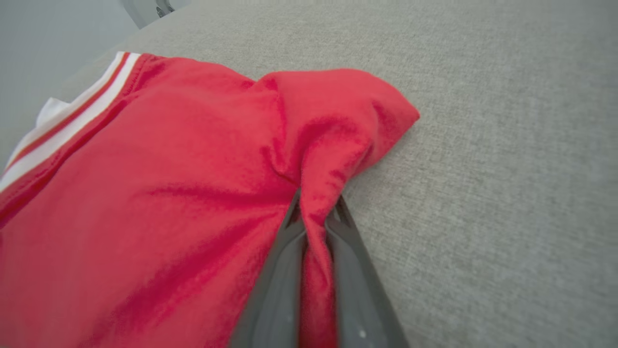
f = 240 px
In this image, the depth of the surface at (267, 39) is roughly 21 centimeters.
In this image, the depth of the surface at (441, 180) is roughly 10 centimeters.
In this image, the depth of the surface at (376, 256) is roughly 9 centimeters.
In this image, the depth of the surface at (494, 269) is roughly 8 centimeters.
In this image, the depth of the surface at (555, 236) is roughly 8 centimeters.
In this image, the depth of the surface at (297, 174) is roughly 10 centimeters.
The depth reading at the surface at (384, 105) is 10 centimeters.
